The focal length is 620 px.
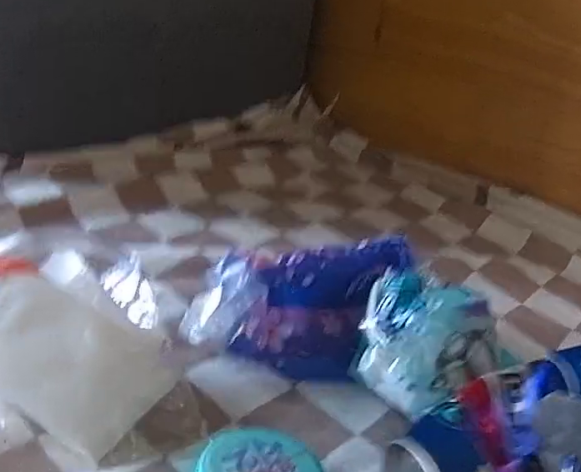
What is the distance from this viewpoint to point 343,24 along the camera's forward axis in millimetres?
637

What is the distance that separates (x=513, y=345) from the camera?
34.5 cm

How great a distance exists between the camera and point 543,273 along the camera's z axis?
0.446 metres

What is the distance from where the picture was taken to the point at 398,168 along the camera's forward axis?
60.3cm

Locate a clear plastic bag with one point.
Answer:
[48,352]

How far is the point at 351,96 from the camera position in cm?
65.0

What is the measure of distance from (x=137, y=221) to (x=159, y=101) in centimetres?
15.3

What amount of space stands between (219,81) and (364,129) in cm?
16.1

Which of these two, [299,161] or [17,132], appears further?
[299,161]

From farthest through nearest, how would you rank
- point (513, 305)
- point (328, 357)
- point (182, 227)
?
point (182, 227), point (513, 305), point (328, 357)

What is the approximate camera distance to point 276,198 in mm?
509

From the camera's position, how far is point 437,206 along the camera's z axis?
0.536 meters

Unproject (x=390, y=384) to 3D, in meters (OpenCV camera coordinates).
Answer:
(0.040, 0.057, 0.237)

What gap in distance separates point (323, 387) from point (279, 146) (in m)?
0.361

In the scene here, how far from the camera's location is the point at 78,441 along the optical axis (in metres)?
0.221

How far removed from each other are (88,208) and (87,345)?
0.208 metres

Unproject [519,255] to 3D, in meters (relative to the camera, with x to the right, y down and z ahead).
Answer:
(0.182, 0.011, 0.474)

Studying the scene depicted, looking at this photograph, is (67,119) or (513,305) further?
(67,119)
